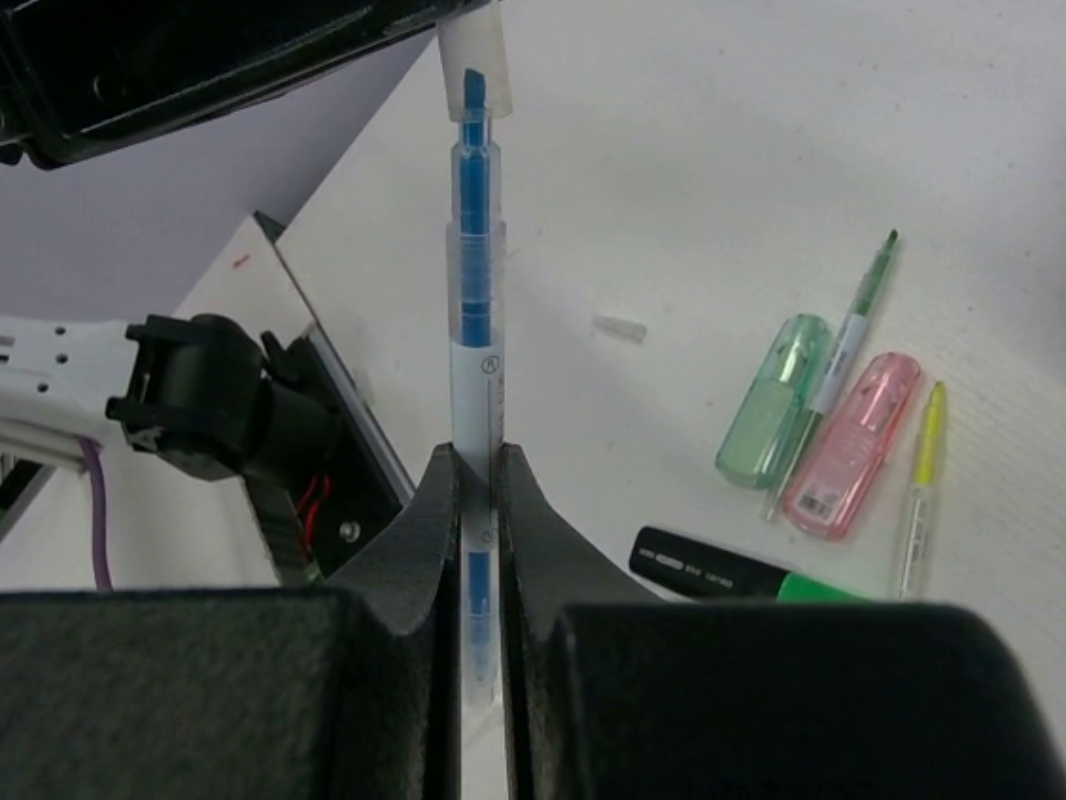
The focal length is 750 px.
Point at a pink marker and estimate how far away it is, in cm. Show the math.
Pixel: (855, 441)
Edges: (805, 532), (906, 354)
Apparent size = sqrt((906 - 805)^2 + (532 - 354)^2) = 205 px
True size: about 8.7 cm
Depth = focal length * true size / apparent size = 750 * 8.7 / 205 = 31.8 cm
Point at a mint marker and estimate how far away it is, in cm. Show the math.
Pixel: (775, 400)
Edges: (740, 484), (819, 318)
Apparent size = sqrt((819 - 740)^2 + (484 - 318)^2) = 184 px
True size: about 8.6 cm
Depth = focal length * true size / apparent size = 750 * 8.6 / 184 = 35.1 cm
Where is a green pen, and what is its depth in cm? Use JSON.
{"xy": [864, 299], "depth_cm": 33.5}
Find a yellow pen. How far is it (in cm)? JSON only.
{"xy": [921, 462], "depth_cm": 29.7}
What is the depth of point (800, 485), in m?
0.318
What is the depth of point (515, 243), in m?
0.498
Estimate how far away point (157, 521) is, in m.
0.635
